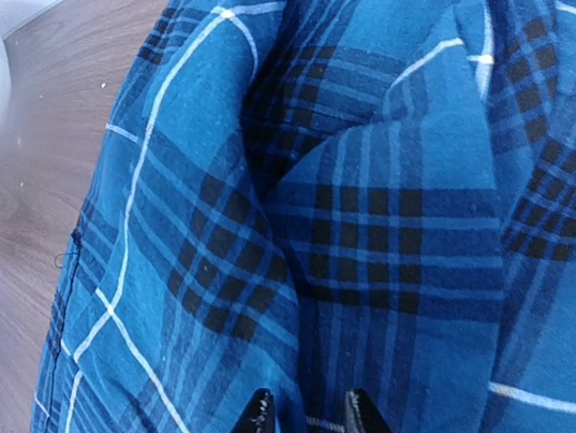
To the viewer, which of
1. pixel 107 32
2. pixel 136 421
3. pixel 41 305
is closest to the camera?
pixel 136 421

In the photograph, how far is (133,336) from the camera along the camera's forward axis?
5.17 inches

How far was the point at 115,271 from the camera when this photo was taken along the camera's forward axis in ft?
0.486

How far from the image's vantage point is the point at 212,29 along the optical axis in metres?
0.130

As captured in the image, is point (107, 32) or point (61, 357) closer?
point (61, 357)

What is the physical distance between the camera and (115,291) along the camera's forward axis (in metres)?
0.145

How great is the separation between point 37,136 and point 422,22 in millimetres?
304

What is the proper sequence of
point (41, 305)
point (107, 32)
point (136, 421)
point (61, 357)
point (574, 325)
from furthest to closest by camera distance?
point (107, 32)
point (41, 305)
point (61, 357)
point (136, 421)
point (574, 325)

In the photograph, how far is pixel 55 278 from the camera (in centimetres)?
21.0

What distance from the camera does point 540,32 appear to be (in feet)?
0.259

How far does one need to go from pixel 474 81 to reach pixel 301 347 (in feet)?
0.319

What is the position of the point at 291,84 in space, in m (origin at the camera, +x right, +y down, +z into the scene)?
(0.001, -0.051, 0.134)

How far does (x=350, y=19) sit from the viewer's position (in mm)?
125

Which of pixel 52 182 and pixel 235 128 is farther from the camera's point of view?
pixel 52 182

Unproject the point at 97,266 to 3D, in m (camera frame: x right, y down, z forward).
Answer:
(-0.095, 0.025, 0.164)

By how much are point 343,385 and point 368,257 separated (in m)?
0.044

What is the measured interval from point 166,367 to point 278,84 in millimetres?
115

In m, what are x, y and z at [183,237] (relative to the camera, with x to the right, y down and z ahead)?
(-0.035, 0.007, 0.121)

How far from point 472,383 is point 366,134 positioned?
0.265 feet

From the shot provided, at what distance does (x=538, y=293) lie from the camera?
0.301 feet

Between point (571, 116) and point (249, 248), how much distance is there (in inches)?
4.18

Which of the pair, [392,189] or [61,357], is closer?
[392,189]

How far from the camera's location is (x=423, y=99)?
0.308 feet
